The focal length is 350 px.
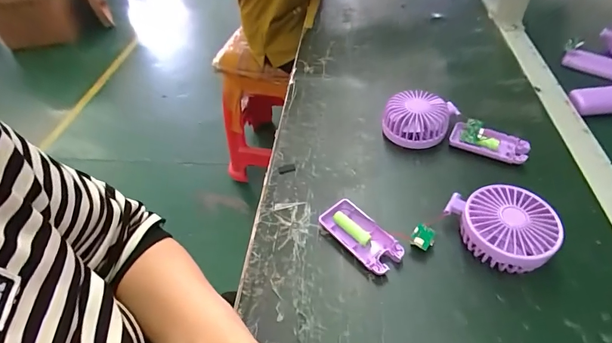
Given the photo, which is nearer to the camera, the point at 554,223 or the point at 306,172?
the point at 554,223

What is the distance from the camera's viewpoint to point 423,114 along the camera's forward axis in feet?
1.496

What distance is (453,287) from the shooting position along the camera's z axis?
1.128 feet

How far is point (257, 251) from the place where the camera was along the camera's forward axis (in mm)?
391

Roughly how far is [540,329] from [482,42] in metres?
0.539

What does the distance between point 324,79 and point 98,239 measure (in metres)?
0.426

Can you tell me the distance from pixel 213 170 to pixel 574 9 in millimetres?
1312

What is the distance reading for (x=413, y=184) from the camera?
45.1cm

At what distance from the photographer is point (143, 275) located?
0.994 feet

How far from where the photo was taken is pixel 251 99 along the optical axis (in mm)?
1508

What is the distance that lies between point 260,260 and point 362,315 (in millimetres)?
121

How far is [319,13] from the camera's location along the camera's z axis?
75.1 centimetres

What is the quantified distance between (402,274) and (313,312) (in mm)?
100

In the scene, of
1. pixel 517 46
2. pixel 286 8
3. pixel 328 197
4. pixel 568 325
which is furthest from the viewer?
pixel 286 8

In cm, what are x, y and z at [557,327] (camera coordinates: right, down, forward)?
(22.7, 14.1, 31.4)

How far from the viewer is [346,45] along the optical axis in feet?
2.242

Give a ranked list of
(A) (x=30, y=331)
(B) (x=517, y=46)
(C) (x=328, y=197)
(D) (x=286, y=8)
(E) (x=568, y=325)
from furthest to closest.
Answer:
(D) (x=286, y=8) > (B) (x=517, y=46) > (C) (x=328, y=197) > (E) (x=568, y=325) > (A) (x=30, y=331)

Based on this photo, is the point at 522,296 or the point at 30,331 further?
the point at 522,296

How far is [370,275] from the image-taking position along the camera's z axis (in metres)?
0.359

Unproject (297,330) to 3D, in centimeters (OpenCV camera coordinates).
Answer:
(-0.7, 14.9, 33.0)

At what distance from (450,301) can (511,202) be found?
4.64 inches

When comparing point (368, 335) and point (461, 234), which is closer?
point (368, 335)

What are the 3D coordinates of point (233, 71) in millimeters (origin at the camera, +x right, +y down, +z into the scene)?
(-223, -310, 1079)
